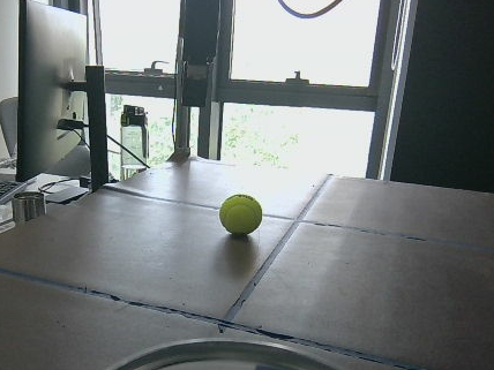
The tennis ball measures 0.064 m across.
